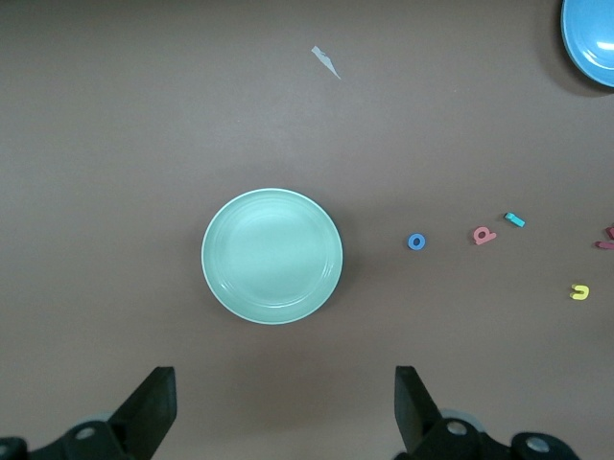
The width across the green plate near (x=271, y=244) works out to 196mm.
